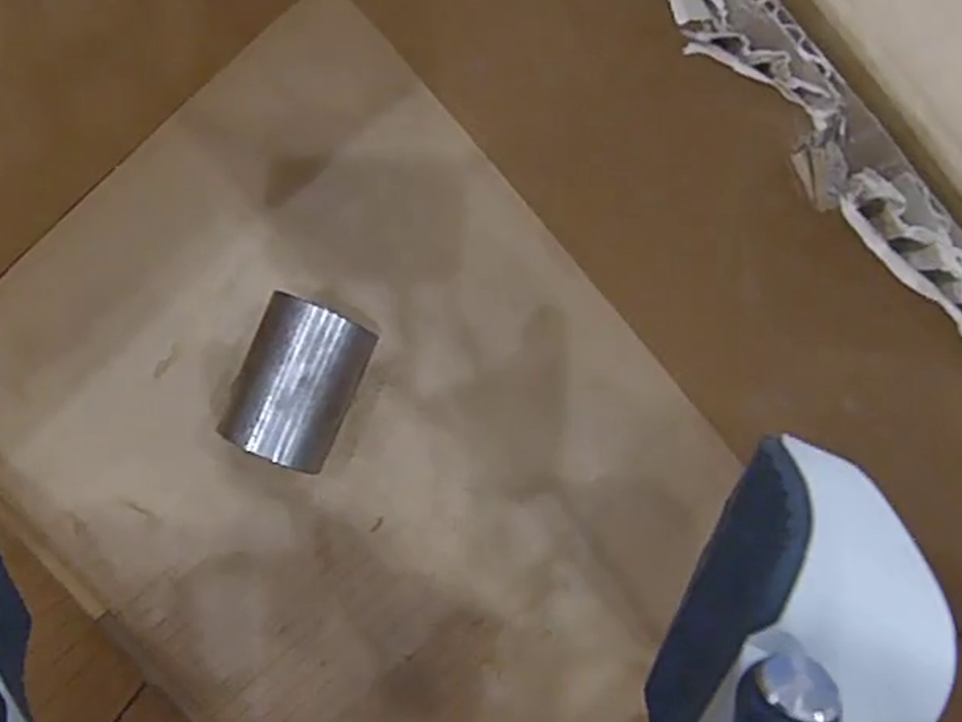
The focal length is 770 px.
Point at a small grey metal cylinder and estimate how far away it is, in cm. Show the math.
Position in the image: (298, 377)
Endpoints: (264, 460), (329, 307)
Apparent size = √((329 - 264)² + (460 - 307)²) = 166 px
Physical size ≈ 5.3 cm
Distance = focal length × physical size / apparent size = 770 × 5.3 / 166 = 24.6 cm
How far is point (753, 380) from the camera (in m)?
0.219
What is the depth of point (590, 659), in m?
0.281
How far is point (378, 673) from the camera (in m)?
0.281
